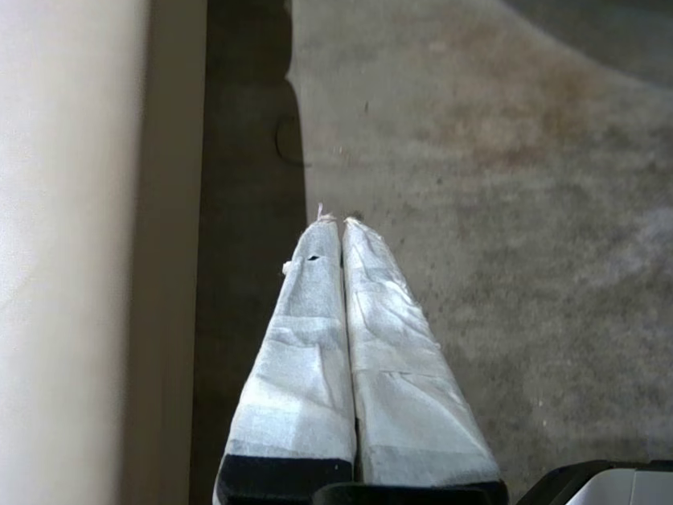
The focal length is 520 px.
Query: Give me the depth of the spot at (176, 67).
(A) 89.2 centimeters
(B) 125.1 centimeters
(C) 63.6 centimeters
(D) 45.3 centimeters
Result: D
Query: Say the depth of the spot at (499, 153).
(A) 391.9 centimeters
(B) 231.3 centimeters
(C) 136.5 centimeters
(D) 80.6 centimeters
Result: D
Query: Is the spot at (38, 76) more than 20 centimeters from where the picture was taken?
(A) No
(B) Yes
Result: B
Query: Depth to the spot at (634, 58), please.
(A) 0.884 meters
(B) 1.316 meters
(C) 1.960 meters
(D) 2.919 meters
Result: A
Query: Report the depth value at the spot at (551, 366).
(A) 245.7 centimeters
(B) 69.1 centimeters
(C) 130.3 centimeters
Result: B
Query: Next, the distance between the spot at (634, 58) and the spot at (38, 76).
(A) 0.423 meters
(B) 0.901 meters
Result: B
